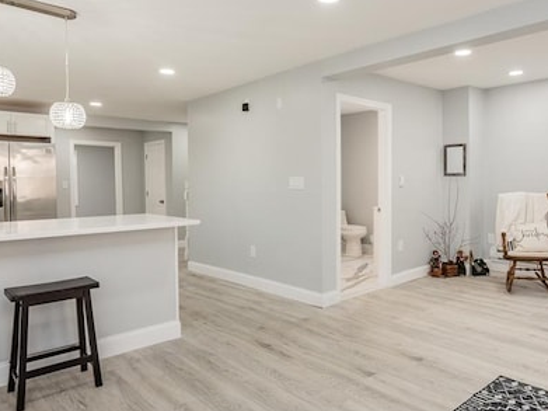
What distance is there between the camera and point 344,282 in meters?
5.10

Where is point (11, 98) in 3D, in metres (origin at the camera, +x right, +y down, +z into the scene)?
(-3.50, -1.44, 6.37)

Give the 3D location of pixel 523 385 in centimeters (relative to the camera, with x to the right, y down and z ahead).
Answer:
(151, 108, 252)

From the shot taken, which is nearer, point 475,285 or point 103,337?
point 103,337

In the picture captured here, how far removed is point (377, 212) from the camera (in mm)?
4946

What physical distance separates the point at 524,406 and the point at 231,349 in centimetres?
196

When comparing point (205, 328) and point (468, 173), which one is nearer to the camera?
point (205, 328)

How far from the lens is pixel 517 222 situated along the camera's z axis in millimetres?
4853

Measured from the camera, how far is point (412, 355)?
304cm

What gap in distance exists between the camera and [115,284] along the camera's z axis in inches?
133

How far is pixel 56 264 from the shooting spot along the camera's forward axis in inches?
124

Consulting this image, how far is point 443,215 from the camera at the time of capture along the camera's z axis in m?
5.62

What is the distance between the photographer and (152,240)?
3565 millimetres

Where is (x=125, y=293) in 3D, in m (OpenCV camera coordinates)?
(-1.09, 0.66, 3.43)

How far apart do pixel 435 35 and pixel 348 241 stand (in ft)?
13.7

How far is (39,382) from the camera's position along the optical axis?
2.97 meters

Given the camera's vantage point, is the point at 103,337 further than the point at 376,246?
No

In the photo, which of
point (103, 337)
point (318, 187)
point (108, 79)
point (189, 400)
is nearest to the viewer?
point (189, 400)

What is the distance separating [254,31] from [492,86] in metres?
3.53

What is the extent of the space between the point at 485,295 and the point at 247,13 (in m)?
3.62

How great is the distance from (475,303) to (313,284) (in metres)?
1.63

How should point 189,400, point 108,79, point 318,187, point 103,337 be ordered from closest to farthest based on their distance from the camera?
point 189,400, point 103,337, point 318,187, point 108,79

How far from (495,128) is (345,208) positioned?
2.80m
